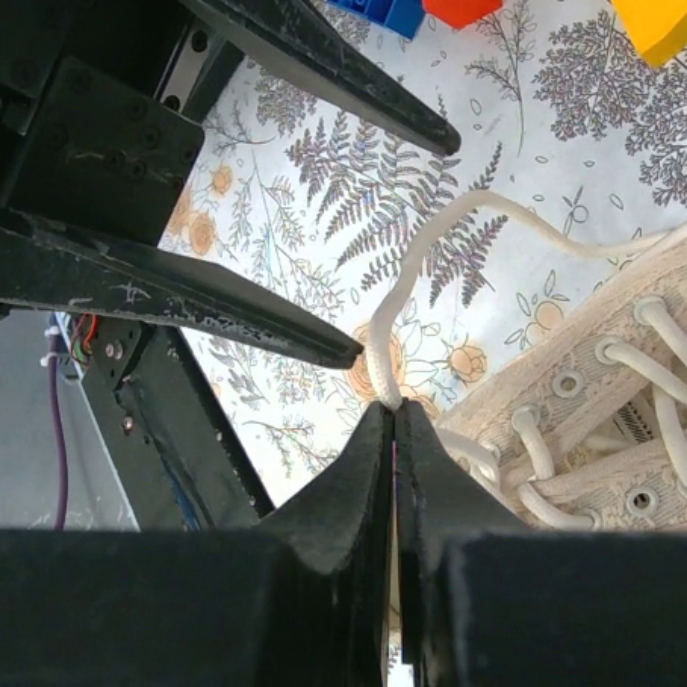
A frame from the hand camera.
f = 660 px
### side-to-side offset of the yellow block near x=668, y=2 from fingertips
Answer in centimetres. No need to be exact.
9 cm to the right

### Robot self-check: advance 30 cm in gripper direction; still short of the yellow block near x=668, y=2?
no

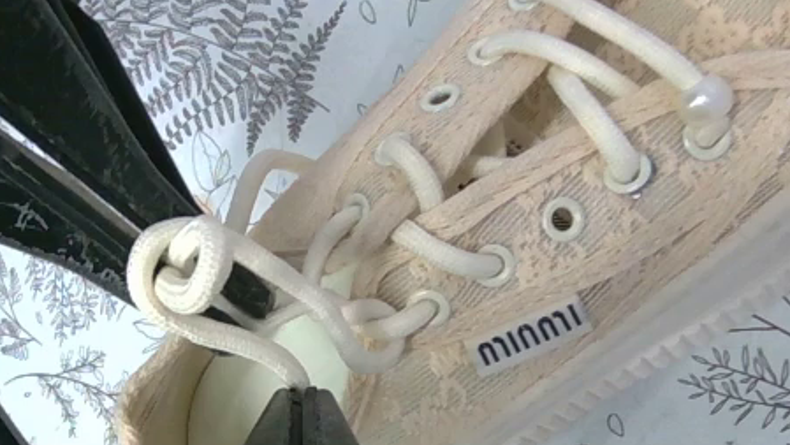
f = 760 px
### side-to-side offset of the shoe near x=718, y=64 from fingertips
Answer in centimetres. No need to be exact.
8 cm to the right

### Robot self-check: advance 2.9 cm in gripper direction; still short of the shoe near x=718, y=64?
yes

